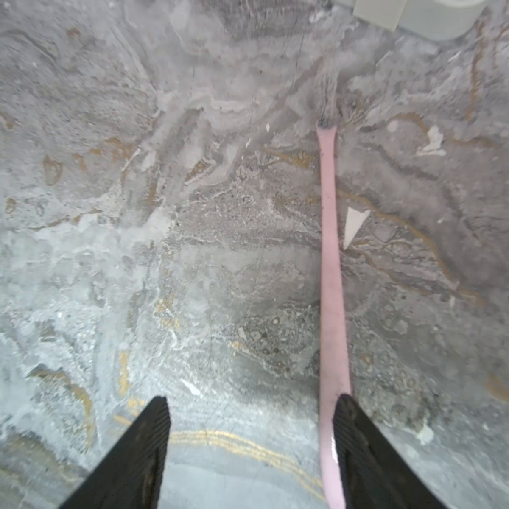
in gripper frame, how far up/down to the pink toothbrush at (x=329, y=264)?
0.022 m up
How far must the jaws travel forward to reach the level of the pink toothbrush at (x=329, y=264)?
Approx. 0.058 m
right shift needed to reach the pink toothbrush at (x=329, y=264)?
Yes
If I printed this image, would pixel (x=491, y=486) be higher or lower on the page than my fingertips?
Lower
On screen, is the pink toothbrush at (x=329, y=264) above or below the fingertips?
Above
